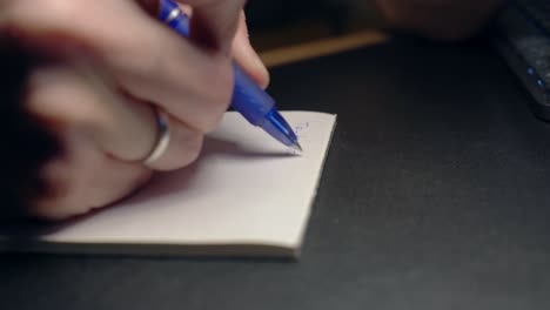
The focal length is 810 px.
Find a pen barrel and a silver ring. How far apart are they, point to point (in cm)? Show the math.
Pen barrel: pixel (249, 98), depth ~ 29.4 cm
Silver ring: pixel (160, 139), depth ~ 27.1 cm
Offset in the image plane ~ 3.3 cm
Depth offset = 29.4 - 27.1 = 2.3 cm
Straight-line distance = sqrt(offset in the image plane**2 + depth offset**2) = sqrt(3.3**2 + 2.3**2) = 4.0 cm
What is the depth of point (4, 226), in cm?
27.2
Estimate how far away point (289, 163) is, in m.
0.293
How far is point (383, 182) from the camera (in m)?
0.285
